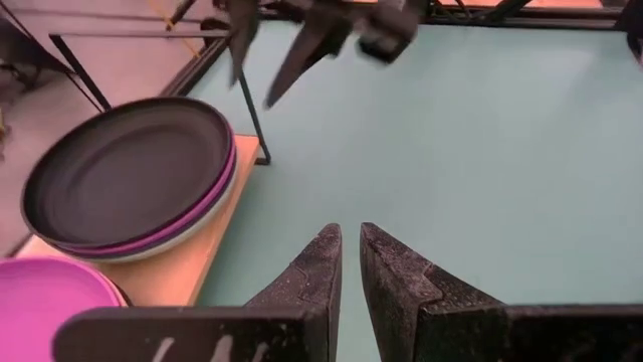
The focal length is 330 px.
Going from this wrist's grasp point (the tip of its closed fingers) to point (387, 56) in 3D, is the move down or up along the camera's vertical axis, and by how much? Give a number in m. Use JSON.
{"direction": "up", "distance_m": 0.119}

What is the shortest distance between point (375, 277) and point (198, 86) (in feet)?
1.88

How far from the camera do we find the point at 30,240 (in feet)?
1.01

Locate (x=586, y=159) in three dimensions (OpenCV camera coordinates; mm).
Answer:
(335, -32, 412)

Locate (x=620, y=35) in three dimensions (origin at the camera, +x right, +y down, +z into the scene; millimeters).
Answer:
(547, -274, 596)

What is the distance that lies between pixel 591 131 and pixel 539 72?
14.9cm

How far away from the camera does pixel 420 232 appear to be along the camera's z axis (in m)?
0.36

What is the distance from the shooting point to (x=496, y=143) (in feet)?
1.45

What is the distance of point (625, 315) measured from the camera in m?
0.04

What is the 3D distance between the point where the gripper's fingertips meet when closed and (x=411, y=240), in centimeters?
26.2

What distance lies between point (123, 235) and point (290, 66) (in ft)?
0.66

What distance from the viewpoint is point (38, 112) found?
86.76 inches

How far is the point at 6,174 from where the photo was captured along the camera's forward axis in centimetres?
182.5

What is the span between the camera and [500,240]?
34.7 cm

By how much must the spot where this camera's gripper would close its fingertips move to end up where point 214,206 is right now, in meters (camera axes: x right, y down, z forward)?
(-0.112, 0.002, 0.193)

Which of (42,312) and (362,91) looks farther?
(362,91)

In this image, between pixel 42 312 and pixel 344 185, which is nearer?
pixel 42 312

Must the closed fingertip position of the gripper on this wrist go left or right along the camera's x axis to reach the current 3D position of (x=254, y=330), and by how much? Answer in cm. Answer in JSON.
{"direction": "left", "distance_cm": 1.8}

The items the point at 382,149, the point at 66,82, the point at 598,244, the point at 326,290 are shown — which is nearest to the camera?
the point at 326,290

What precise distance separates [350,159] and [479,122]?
0.20 metres

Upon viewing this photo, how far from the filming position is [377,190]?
401 millimetres

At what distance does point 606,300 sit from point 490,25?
559 mm

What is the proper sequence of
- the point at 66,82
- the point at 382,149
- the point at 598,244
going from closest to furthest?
the point at 598,244, the point at 382,149, the point at 66,82

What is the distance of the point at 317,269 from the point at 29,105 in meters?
3.07

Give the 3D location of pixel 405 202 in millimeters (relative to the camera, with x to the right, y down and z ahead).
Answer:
(97, 22, 387)

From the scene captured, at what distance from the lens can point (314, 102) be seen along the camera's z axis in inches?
20.68
